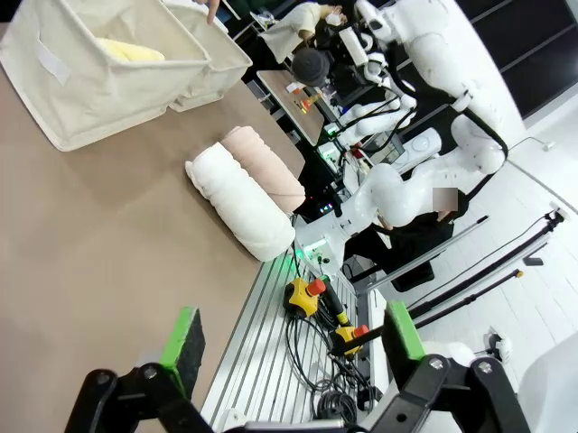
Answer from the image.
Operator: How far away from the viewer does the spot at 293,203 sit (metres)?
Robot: 0.690 m.
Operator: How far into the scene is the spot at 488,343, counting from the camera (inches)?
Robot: 47.2 in.
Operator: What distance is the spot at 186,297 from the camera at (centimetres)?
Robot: 38.1 cm.
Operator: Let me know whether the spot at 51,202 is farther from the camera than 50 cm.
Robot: No.
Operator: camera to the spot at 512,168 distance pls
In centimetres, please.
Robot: 366.2 cm.
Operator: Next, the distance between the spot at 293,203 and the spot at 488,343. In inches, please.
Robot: 46.1 in.
